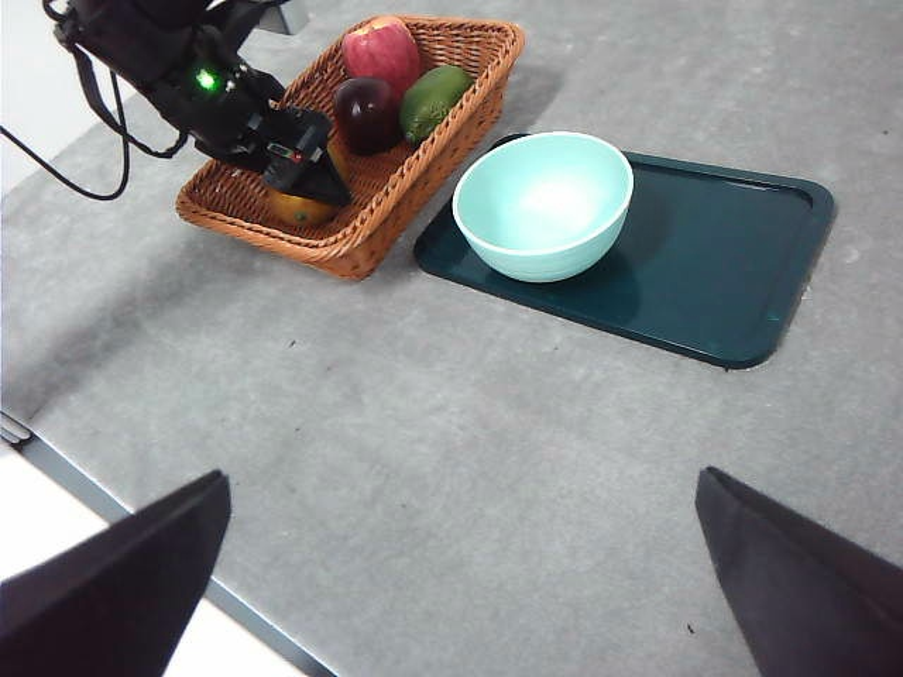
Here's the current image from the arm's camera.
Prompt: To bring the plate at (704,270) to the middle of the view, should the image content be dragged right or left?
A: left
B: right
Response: A

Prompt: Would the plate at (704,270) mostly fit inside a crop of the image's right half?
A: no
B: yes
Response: B

